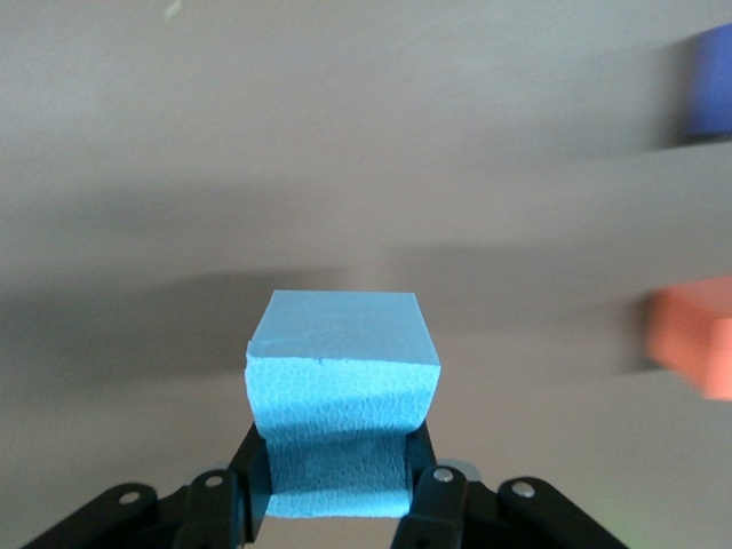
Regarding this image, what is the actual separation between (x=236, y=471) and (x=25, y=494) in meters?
0.323

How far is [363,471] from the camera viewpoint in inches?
5.28

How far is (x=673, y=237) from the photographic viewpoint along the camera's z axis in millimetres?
305

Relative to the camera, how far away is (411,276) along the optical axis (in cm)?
30.0

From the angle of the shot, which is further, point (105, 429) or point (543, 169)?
point (105, 429)

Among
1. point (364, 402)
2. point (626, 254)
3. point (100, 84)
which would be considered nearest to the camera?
point (364, 402)

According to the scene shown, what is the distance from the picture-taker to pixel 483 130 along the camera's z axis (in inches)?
10.72

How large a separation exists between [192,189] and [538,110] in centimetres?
21.8

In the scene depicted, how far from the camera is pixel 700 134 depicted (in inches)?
11.09

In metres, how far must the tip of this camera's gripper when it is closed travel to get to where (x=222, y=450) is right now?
0.210

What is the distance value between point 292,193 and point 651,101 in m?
0.231

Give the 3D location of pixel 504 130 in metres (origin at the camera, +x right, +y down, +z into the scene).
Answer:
(0.084, -0.090, 0.273)

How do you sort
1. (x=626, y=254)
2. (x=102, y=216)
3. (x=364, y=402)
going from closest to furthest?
(x=364, y=402)
(x=102, y=216)
(x=626, y=254)

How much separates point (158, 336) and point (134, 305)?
1.02 inches

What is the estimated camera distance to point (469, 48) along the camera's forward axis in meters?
0.256

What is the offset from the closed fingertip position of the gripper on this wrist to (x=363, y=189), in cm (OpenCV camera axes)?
(0.7, -11.4, 11.5)

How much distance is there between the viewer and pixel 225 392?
31.8 cm

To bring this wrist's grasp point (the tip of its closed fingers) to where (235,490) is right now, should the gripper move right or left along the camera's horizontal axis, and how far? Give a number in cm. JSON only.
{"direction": "left", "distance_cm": 2.3}

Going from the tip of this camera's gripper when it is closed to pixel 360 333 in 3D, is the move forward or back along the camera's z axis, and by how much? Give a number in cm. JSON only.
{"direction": "back", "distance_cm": 2.2}

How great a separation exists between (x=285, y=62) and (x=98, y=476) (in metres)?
0.324

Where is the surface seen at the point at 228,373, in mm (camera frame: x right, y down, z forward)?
(-100, 69, 313)

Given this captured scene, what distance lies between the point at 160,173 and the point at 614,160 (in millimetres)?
286

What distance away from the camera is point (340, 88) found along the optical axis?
0.258 metres

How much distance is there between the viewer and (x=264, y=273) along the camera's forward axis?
291 millimetres

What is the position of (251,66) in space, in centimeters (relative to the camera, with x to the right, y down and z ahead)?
(-6.7, -11.9, 25.1)
